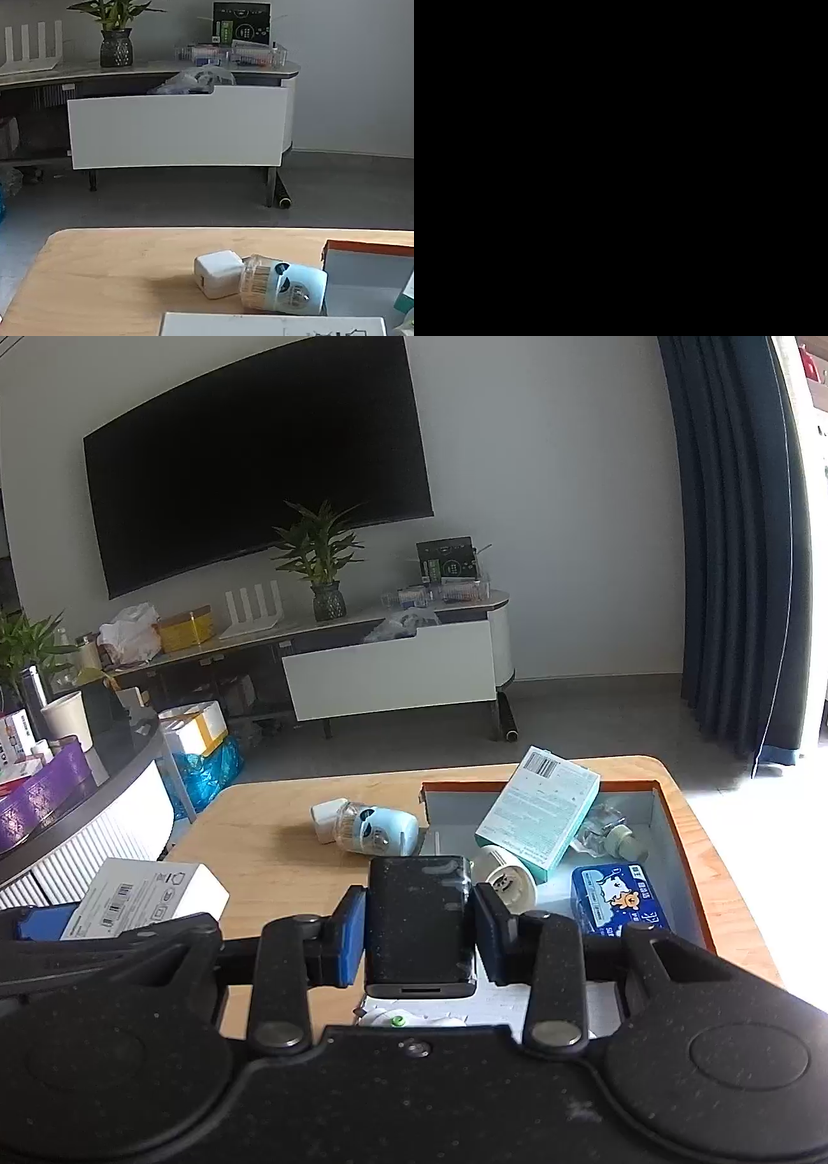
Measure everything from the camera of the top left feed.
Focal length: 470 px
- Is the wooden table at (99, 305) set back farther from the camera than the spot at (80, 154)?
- Nope
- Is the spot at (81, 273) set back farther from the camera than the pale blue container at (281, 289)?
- Yep
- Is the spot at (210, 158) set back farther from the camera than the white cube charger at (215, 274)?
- Yep
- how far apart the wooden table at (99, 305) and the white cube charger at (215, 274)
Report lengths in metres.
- Somewhere around 0.107 metres.
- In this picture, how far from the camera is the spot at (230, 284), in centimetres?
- 39.5 centimetres.
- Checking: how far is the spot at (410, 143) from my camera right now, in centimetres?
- Looks like 165.5 centimetres.
